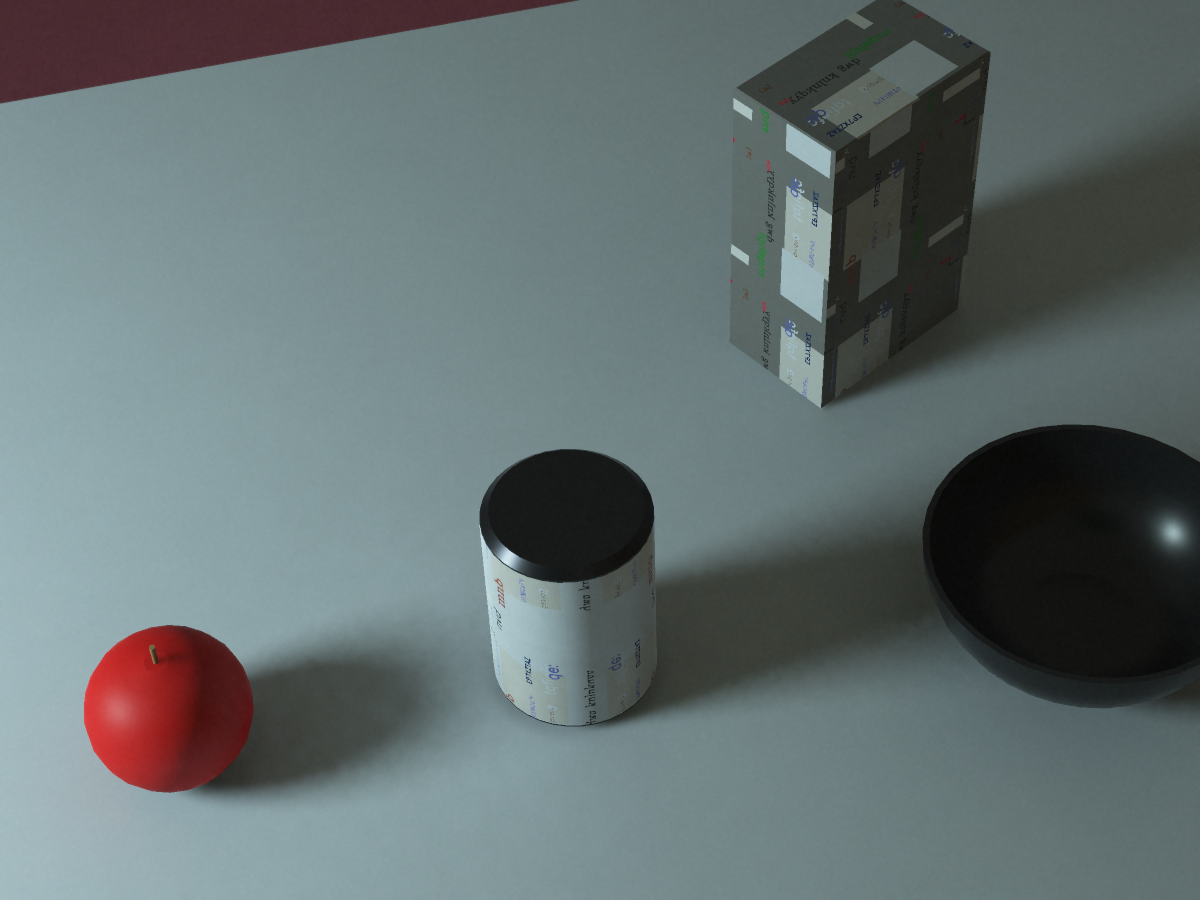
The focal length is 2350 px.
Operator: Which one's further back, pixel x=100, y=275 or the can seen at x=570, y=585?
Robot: pixel x=100, y=275
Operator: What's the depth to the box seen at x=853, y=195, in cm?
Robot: 108.2 cm
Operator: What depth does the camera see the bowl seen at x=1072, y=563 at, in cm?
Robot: 109.7 cm
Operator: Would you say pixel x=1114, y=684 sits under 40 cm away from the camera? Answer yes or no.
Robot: no
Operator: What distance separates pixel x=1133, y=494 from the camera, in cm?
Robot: 109.3 cm
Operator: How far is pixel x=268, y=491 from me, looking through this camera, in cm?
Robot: 114.8 cm
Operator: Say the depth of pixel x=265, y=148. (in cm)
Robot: 132.3 cm
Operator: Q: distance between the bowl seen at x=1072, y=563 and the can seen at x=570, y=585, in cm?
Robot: 26.5 cm
